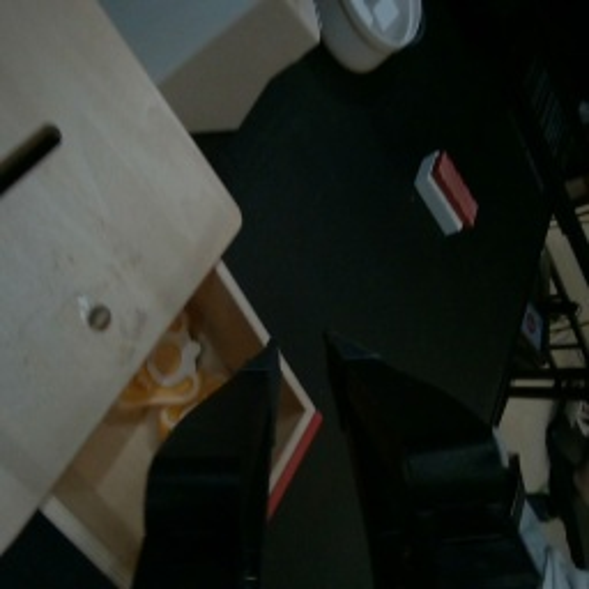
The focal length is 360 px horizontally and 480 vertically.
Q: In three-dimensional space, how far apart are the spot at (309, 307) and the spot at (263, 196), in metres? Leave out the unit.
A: 0.087
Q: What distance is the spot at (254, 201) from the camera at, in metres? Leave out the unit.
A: 0.321
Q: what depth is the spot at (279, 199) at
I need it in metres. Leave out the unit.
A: 0.332
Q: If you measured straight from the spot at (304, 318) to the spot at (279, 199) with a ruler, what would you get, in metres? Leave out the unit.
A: 0.086
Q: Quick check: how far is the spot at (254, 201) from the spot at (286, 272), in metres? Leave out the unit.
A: 0.056
